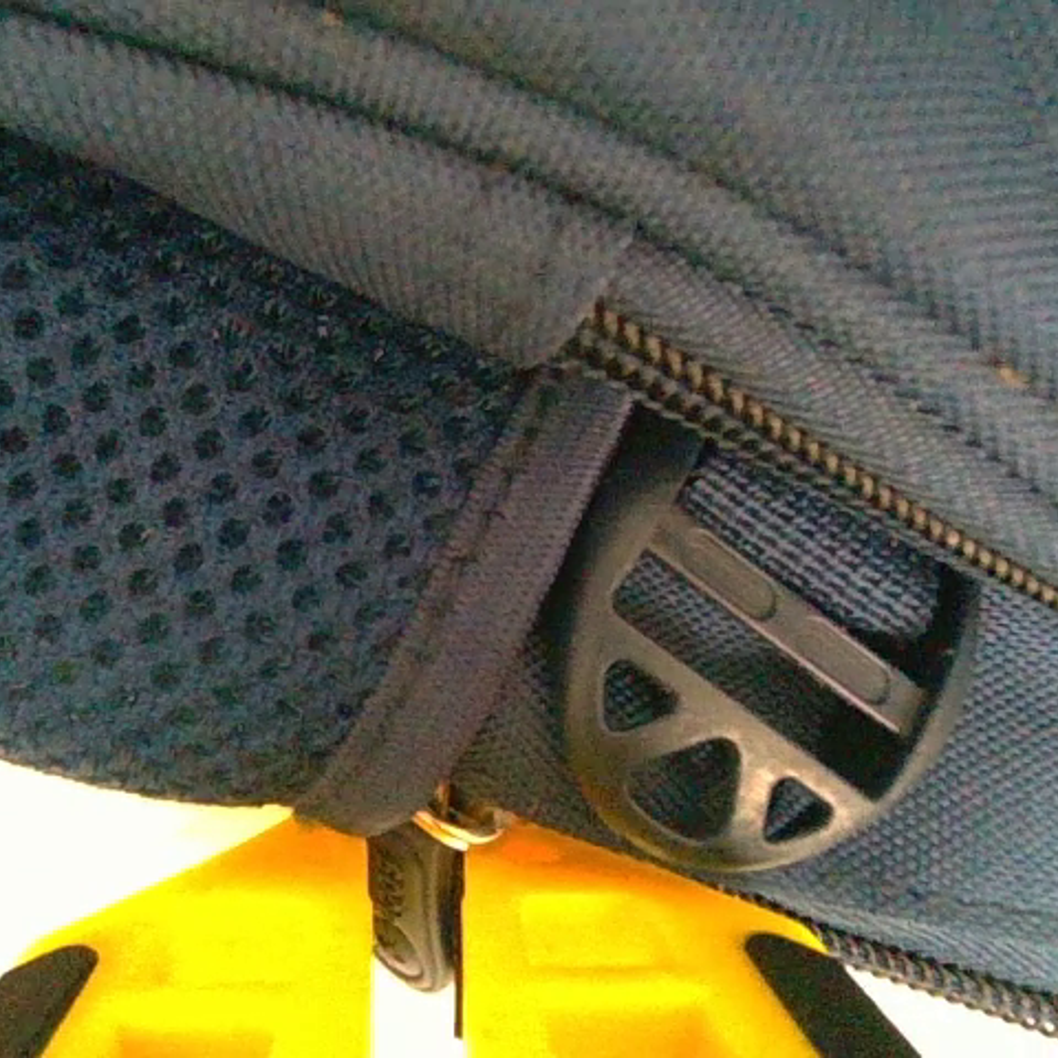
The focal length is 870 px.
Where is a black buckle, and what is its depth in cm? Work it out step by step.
Pixel: (633, 519)
Opposite edges: (565, 588), (918, 774)
Size in the image = √((918 − 565)² + (774 − 588)²) = 399 px
Actual size ≈ 3.2 cm
Distance = focal length × actual size / size in the image = 870 × 3.2 / 399 = 7.0 cm
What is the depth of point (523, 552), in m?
0.064
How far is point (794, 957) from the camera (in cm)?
6.1
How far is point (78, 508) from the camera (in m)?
0.065
